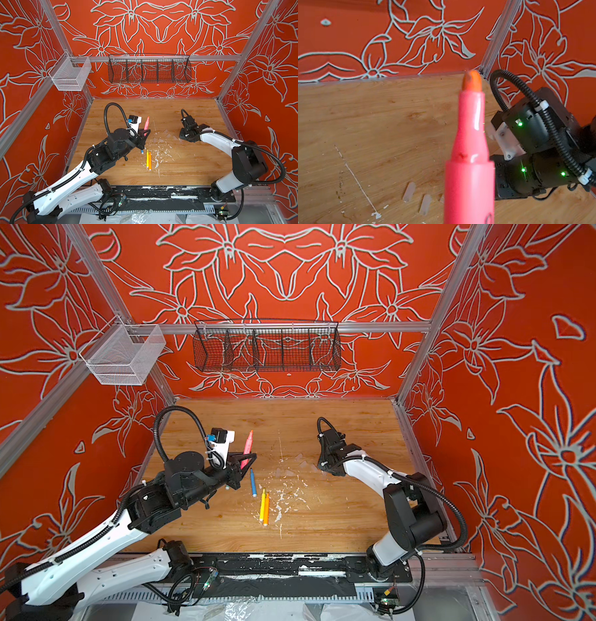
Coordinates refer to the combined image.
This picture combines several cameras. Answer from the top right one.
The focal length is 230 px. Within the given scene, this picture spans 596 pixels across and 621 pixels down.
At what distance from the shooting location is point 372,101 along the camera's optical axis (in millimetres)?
616

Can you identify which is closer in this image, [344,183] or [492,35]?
[344,183]

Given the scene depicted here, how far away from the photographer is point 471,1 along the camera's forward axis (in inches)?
29.09

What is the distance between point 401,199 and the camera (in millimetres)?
437

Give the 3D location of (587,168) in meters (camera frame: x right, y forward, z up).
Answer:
(0.161, 0.246, -0.060)

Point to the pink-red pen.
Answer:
(470, 169)

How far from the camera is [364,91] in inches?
25.06

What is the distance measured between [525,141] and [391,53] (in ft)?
1.722

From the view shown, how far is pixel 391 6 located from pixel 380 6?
0.095 feet

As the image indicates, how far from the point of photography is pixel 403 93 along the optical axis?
2.231 ft

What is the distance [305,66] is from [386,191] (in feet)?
1.210

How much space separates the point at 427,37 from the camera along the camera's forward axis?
29.01 inches

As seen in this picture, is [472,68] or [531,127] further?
[472,68]

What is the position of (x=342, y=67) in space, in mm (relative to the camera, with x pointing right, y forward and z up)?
(-278, 646, 110)

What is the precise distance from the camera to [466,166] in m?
0.061

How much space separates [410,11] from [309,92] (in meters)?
0.323

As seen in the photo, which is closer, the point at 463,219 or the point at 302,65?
the point at 463,219

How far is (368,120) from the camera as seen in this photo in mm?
562
